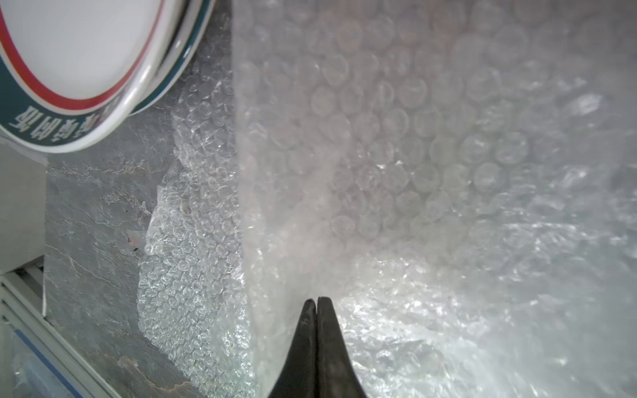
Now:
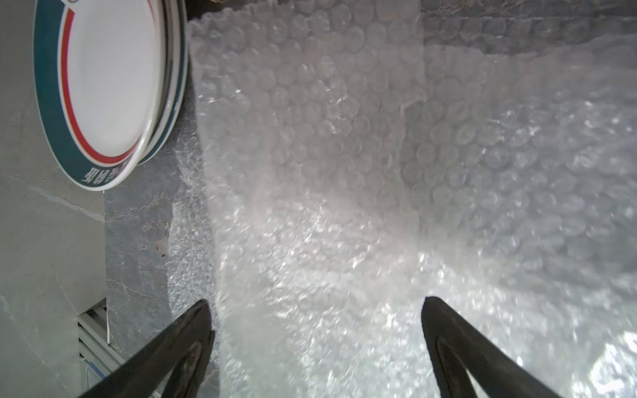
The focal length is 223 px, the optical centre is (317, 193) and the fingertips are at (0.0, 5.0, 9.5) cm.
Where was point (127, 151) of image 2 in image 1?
[97, 96]
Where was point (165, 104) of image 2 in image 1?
[172, 45]
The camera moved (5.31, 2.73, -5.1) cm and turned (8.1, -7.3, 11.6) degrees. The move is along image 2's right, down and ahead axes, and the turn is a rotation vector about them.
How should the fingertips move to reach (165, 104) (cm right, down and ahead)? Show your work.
Match in image 1: (172, 45)
Lens distortion: small
With the camera's turn undone = (172, 45) rotated by (-8.1, 7.3, -11.6) degrees = (198, 119)
Shift in x = 198 − 165 = 33 px
Pixels from centre = 198 − 317 = -119 px
Depth = (focal length × move right − pixels from centre × move ahead) ÷ shift = (223 × 5.31 − (-119) × (-5.1)) ÷ 33 = (1184.13 − 606.9) ÷ 33 = 577.23 ÷ 33 = 17.5 cm
Right of the camera ≈ -12.0 cm
Down from the camera ≈ -6.5 cm
From the fingertips = (right, down, depth) − fingertips = (-12.0, -6.5, 17.5) − (0.0, 5.0, 9.5) = (-12.0, -11.5, 8.0) cm
Between the fingers? no
